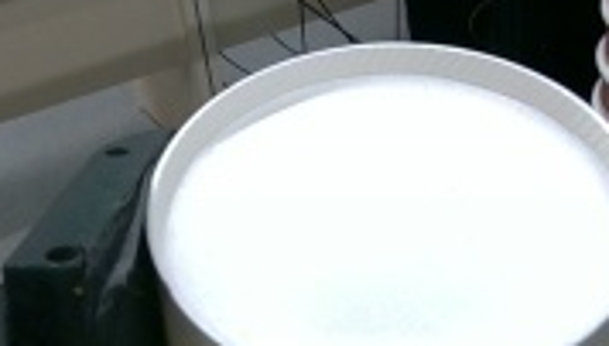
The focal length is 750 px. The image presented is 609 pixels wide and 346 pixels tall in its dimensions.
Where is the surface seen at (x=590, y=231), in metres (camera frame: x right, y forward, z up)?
(0.031, 0.081, -0.006)

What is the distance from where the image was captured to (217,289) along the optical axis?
0.265ft

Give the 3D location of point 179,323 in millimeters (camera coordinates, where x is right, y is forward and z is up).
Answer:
(-13, 80, -16)

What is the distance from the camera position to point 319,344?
0.075 metres

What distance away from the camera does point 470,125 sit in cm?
9.5

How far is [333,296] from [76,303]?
0.084 feet

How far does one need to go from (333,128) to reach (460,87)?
1.9 cm

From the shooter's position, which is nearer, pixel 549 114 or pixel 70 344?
pixel 70 344

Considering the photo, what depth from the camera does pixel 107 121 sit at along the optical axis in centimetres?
209.7

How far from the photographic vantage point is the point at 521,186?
0.087 meters

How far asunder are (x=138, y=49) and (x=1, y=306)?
1.514m

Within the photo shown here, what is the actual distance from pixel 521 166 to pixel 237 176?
35mm

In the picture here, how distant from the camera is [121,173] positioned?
9.1cm

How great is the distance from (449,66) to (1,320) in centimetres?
6.5

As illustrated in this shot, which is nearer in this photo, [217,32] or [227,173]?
[227,173]

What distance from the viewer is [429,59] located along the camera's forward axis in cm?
10.4

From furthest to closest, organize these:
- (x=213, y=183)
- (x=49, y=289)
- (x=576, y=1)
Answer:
(x=576, y=1) → (x=213, y=183) → (x=49, y=289)

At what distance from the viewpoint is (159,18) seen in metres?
1.523

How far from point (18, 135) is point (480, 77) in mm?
2158

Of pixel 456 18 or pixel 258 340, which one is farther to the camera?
pixel 456 18

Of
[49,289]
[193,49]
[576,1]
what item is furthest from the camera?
[193,49]

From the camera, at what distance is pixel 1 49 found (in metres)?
1.387

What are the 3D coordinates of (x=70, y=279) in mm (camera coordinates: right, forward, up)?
(-22, 71, -10)
